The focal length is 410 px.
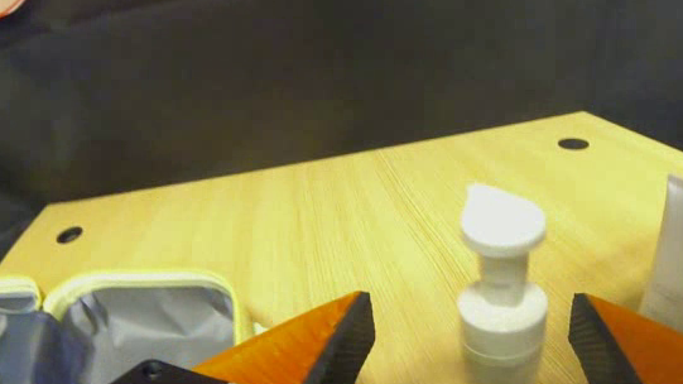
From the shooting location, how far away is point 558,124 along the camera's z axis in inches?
28.11

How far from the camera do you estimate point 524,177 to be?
545 millimetres

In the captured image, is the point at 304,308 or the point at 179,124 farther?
the point at 179,124

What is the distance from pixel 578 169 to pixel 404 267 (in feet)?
1.09

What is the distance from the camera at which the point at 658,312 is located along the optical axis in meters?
0.19

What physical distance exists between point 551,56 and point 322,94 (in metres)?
0.43

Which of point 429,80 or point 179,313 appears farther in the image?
point 429,80

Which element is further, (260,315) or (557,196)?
(557,196)

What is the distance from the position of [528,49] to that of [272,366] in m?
0.72

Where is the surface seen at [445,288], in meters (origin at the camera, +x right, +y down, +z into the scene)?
(0.094, 0.107, 0.371)

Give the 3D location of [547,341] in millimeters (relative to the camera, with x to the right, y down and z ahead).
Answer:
(152, 144, 275)

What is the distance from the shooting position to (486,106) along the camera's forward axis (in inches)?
27.45

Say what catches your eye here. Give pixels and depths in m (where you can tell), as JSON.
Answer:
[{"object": "white pump bottle", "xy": [501, 313], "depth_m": 0.152}, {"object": "table", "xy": [374, 206], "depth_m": 0.550}, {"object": "suitcase", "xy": [90, 332]}]

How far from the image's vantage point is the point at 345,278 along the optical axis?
0.42 metres

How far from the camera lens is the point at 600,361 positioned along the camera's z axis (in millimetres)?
98

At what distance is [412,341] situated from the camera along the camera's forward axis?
0.32 m

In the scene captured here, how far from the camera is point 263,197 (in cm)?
63.5

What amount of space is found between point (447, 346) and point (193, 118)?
0.56 meters
